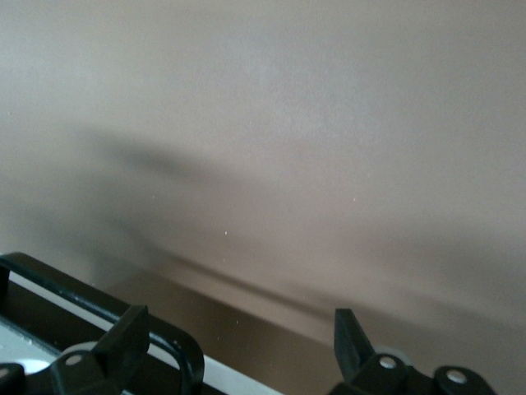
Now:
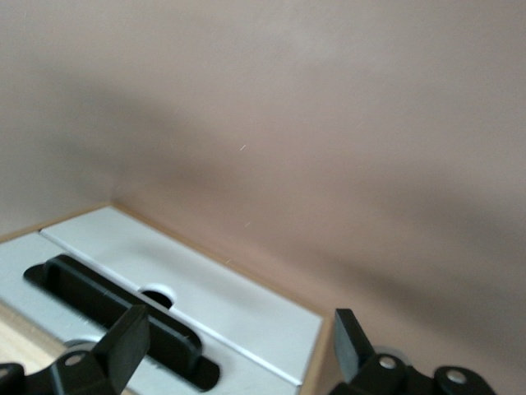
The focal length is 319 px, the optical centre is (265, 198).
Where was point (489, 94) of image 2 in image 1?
[501, 156]
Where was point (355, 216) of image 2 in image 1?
[363, 308]
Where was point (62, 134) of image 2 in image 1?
[36, 226]
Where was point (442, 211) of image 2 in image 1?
[471, 297]
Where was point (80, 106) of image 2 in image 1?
[56, 196]
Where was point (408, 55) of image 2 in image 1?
[400, 121]
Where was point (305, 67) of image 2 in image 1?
[287, 142]
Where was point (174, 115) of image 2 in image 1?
[151, 201]
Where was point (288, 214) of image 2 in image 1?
[284, 308]
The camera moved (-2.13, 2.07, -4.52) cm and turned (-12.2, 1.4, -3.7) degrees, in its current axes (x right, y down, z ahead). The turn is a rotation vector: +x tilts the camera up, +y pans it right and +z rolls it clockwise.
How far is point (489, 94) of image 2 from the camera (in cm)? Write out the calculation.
Match in image 1: (501, 156)
Lens distortion: small
Without the rotation = (501, 156) rotated by (12.2, -1.4, 3.7) degrees = (504, 101)
Parallax in x = 504 − 489 = 15 px
Pixels from centre = 504 − 265 = 239 px
Depth = (focal length × move right − pixels from centre × move ahead) ÷ parallax = (319 × (-2.13) − 239 × (-4.52)) ÷ 15 = (-679.47 − (-1080.28)) ÷ 15 = 400.81 ÷ 15 = 26.7 cm
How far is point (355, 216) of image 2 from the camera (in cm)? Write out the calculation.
Match in image 1: (363, 308)
Lens distortion: small
Without the rotation = (363, 308) rotated by (12.2, -1.4, 3.7) degrees = (345, 241)
Parallax in y = 241 − 216 = 25 px
Pixels from centre = 241 − 198 = 43 px
Depth = (focal length × move down − pixels from centre × move ahead) ÷ parallax = (319 × 2.07 − 43 × (-4.52)) ÷ 25 = (660.33 − (-194.36)) ÷ 25 = 854.69 ÷ 25 = 34.2 cm
